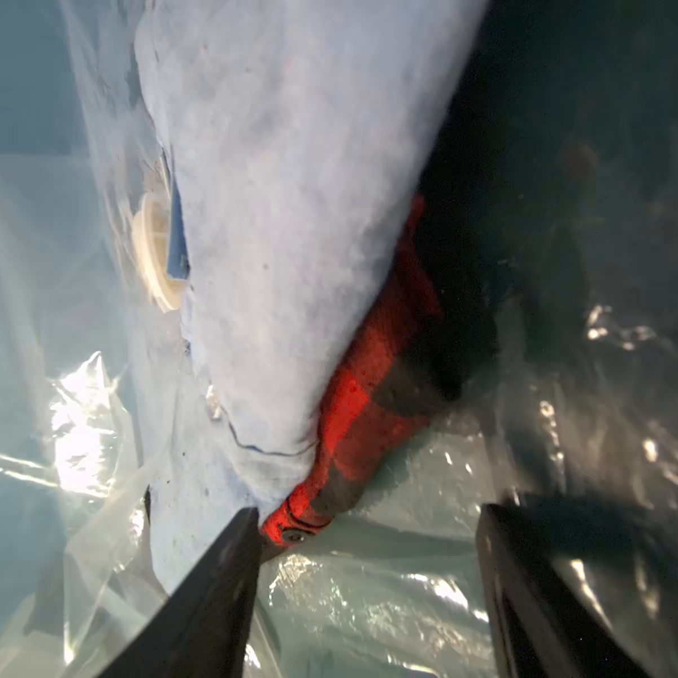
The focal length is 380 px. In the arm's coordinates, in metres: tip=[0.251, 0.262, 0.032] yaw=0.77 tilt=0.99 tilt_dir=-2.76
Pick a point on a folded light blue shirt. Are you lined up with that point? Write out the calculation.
Folded light blue shirt: at (288, 235)
Spot straight below the gripper: (430, 506)
Gap right in the picture ≈ -0.002 m
Gap up in the picture ≈ 0.070 m
Picture right, in the arm's axes = (cos(yaw), sin(yaw)) = (cos(0.77), sin(0.77)) = (0.718, 0.696)
Picture up, in the arm's axes = (-sin(yaw), cos(yaw)) = (-0.696, 0.718)
Move = gap right · picture right + gap up · picture up = -0.002 · (0.718, 0.696) + 0.070 · (-0.696, 0.718) = (-0.050, 0.049) m
Goal = tip + move = (0.251, 0.262) + (-0.050, 0.049) = (0.201, 0.311) m
Length of the move = √((-0.050)² + 0.049²) = 0.070 m
Lined up (within 0.02 m)? 0.070 ≥ 0.02, so no
